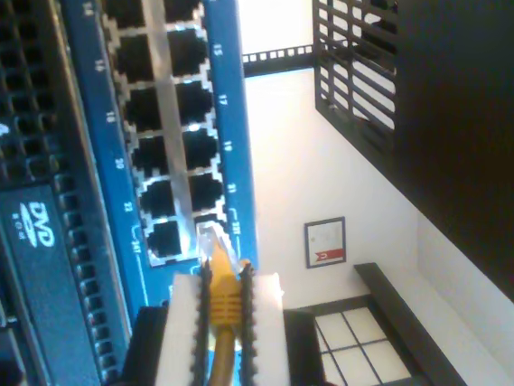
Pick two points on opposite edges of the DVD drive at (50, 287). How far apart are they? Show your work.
Actual size ≈ 1.4 cm
Opposite edges: (23, 295), (74, 281)
Size in pixels = √((74 - 23)² + (295 - 281)²) = 53 px
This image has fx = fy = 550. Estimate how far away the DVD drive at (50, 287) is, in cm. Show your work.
Distance from the camera = focal length × actual size / size in pixels = 550 × 1.4 / 53 = 14.5 cm
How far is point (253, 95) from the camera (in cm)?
412.5
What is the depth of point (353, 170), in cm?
487.6
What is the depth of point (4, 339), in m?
0.16
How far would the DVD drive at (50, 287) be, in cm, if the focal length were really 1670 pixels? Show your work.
Distance from the camera = focal length × actual size / size in pixels = 1670 × 1.4 / 53 = 44.1 cm
